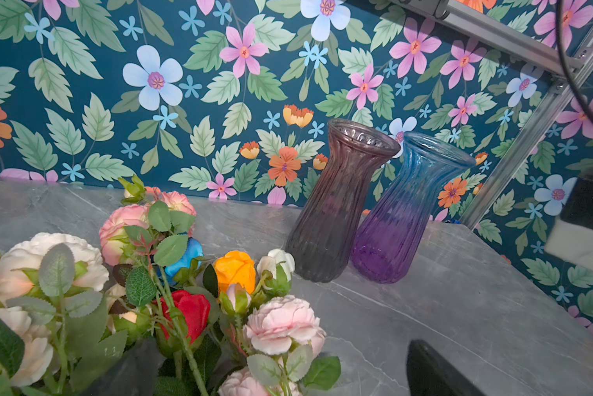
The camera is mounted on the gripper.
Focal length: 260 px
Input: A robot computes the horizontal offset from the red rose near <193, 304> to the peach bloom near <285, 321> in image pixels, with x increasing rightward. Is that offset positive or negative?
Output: Positive
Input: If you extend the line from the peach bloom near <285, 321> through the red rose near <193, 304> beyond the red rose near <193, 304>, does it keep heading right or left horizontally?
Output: Left
